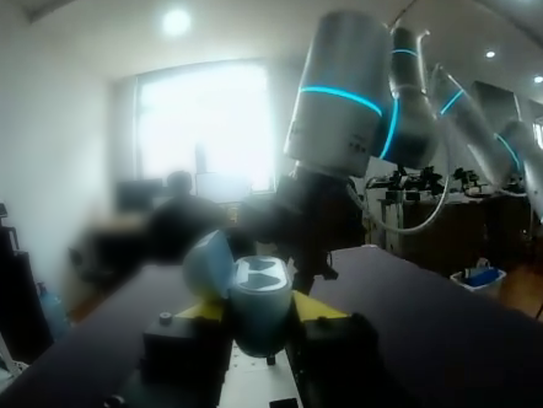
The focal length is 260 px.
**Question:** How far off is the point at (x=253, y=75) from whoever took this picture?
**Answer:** ~109.4 inches.

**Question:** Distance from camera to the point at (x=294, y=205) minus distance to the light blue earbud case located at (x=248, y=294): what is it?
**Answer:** ~6.6 inches.

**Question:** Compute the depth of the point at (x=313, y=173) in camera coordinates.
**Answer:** ~10.1 inches.

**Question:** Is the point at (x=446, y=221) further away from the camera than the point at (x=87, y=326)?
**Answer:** Yes.

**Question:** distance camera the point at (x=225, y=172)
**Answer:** ~97.1 inches.

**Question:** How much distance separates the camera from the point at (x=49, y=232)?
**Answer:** ~61.2 inches.

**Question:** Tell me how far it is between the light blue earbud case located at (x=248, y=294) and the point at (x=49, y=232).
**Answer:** ~92.4 inches.

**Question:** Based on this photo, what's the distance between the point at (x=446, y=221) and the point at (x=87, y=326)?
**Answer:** ~74.6 inches.

